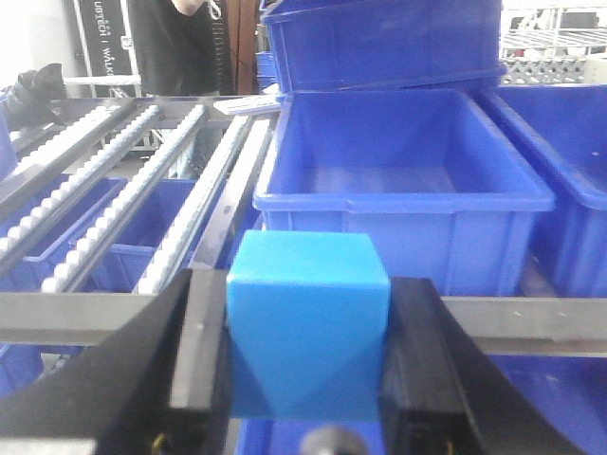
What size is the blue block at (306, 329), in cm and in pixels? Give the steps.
Physical span ≈ 4.3 cm
Opposite edges: (304, 419), (310, 232)
Span in the image = √((310 - 304)² + (419 - 232)²) = 187 px
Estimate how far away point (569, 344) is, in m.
0.62
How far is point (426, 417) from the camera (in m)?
0.07
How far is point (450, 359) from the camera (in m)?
0.08
